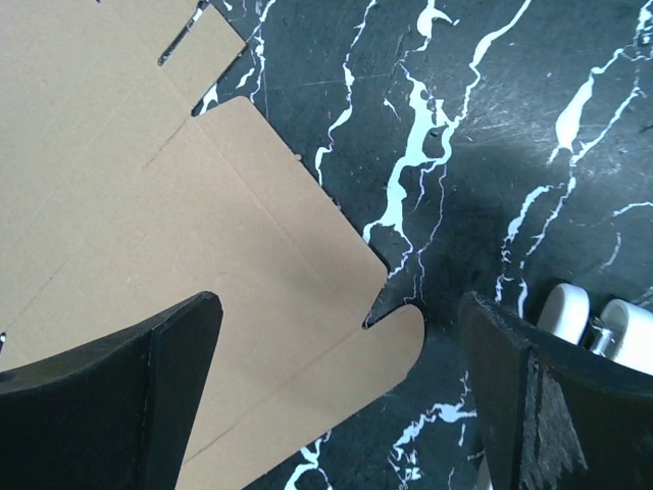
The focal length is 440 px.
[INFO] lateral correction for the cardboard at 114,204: 0.121 meters to the left
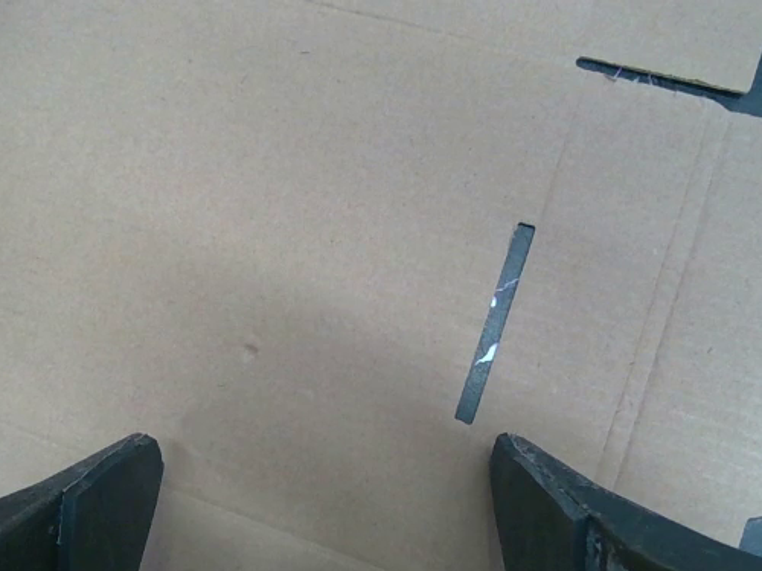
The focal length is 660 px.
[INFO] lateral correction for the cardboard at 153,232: 0.044 meters to the left
